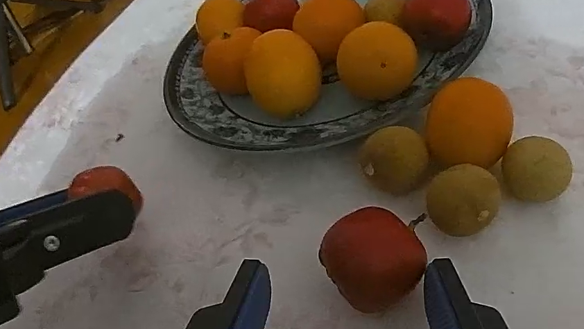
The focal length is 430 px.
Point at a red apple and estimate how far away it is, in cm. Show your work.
Pixel: (373, 256)
Edges: (345, 216), (401, 298)
Apparent size = sqrt((401 - 345)**2 + (298 - 216)**2) = 99 px
True size ~ 2.9 cm
Depth = focal length * true size / apparent size = 430 * 2.9 / 99 = 12.6 cm
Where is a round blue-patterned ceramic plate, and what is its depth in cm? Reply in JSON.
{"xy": [230, 121], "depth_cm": 19.6}
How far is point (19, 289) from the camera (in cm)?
8.7
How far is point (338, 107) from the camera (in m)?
0.187
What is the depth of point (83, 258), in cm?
17.5
